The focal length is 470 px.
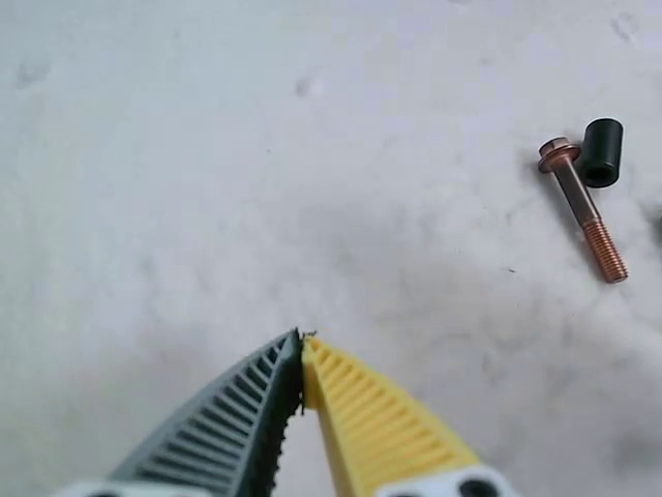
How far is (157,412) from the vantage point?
0.651ft

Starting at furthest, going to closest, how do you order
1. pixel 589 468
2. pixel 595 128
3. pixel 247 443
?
1. pixel 595 128
2. pixel 589 468
3. pixel 247 443

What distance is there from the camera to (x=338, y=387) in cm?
10.8

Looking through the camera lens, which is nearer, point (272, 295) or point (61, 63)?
point (272, 295)

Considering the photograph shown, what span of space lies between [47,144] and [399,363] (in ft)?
0.758

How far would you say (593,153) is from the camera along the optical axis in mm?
236

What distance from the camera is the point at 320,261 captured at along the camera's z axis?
0.222 metres

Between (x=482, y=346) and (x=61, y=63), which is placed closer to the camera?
(x=482, y=346)

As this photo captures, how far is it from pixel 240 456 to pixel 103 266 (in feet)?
0.589

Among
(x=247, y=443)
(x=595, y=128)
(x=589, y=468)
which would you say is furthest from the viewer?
(x=595, y=128)

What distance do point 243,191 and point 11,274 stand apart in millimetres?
120

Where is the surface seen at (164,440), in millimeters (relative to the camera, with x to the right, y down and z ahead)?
(-31, 35, 87)

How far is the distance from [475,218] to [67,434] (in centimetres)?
21.0

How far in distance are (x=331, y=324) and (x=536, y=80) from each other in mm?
205

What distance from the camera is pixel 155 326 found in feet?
0.703

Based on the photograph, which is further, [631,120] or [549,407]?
[631,120]

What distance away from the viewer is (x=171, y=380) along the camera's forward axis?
20.3 centimetres

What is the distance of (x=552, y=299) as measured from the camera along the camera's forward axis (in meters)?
0.217

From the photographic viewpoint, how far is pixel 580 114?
0.904 feet

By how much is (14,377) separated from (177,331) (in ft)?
0.239

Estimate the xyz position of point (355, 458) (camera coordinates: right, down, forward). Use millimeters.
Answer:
(4, 39, 87)

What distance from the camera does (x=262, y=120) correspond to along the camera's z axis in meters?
0.270

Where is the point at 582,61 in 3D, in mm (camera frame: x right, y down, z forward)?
(159, -121, 299)
